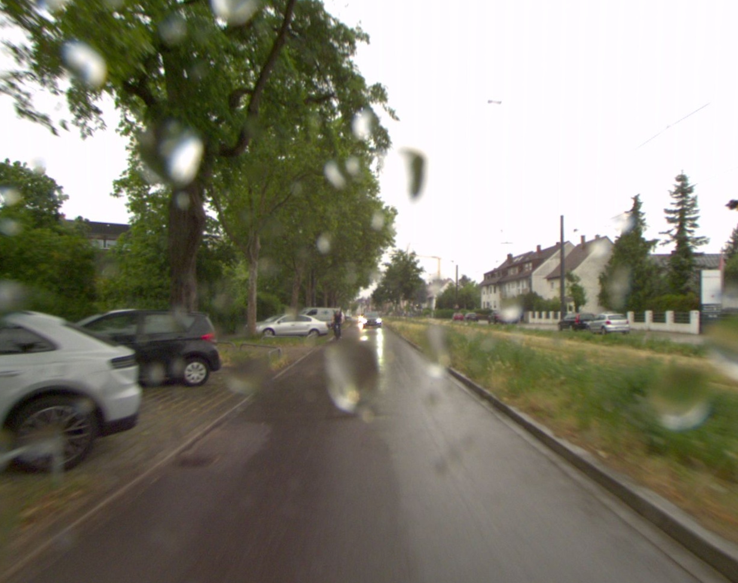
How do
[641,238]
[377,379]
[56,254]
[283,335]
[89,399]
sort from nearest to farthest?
[89,399]
[377,379]
[56,254]
[283,335]
[641,238]

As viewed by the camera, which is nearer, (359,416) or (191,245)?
(359,416)

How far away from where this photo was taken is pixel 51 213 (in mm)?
36217

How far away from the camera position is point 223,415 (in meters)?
8.98

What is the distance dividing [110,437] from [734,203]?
2061 cm

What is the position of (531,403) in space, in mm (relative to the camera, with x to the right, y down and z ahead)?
(2677, 1870, 8913)

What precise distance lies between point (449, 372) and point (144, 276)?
60.0 ft

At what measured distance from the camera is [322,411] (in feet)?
30.5

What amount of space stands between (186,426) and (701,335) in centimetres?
3466

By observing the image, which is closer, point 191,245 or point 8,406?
point 8,406

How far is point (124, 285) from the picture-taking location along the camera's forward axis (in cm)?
2552

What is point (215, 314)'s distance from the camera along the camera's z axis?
3166cm

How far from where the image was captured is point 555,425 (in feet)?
23.0

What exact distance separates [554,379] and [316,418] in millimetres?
4589

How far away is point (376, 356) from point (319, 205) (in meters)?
9.20

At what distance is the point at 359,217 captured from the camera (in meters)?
36.4

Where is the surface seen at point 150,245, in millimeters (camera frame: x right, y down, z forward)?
(-10888, -2252, 27189)

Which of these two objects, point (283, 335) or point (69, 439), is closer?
point (69, 439)

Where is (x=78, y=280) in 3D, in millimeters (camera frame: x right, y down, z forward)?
(-9172, -306, 17131)

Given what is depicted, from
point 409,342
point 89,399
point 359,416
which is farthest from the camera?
point 409,342

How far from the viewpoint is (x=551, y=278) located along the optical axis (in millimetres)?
75236

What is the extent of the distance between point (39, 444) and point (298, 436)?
10.7ft

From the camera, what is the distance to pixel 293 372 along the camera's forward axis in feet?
50.7
